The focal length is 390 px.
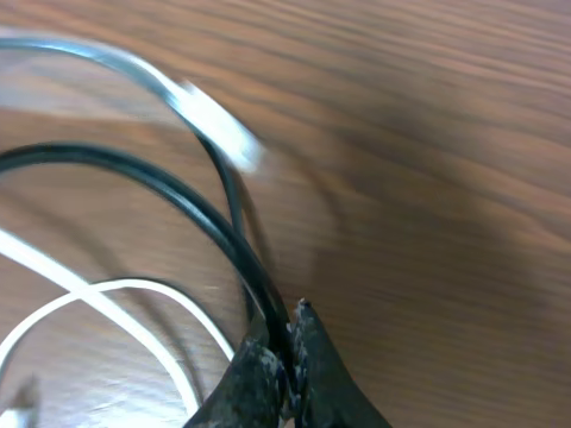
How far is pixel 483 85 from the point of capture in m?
0.19

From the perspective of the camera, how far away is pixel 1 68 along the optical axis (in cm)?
17.3

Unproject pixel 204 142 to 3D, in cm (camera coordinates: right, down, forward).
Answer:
(-3.6, -3.2, 17.0)

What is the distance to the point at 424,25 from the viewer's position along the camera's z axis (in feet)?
0.65

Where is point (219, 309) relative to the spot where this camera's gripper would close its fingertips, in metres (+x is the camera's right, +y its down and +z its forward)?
(-0.024, 0.003, 0.057)

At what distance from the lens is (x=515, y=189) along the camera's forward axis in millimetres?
176

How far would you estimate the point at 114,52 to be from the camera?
0.588ft

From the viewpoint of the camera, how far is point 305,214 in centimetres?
16.5

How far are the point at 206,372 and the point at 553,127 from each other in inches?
7.57

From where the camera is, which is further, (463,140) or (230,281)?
(463,140)

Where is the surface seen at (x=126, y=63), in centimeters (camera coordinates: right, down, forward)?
(-7.5, -7.1, 17.8)

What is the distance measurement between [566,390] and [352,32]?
0.18 m

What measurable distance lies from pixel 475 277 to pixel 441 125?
0.07 m

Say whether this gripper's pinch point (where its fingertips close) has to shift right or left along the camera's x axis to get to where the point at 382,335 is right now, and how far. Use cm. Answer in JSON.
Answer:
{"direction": "right", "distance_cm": 4.1}

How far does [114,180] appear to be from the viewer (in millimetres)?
163

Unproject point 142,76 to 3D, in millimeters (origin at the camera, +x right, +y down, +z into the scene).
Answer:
(-67, -64, 177)

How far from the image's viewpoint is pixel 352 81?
185 millimetres

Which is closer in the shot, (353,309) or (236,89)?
(353,309)

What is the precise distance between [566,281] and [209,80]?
0.18 m

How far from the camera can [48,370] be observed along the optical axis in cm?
14.1

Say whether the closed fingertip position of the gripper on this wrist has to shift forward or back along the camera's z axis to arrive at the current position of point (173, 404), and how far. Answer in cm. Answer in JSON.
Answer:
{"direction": "forward", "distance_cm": 4.7}

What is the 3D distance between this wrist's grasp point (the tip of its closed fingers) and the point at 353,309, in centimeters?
6.8

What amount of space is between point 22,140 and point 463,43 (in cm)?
21.4

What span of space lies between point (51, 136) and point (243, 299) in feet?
0.36

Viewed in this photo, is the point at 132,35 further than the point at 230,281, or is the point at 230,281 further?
the point at 132,35
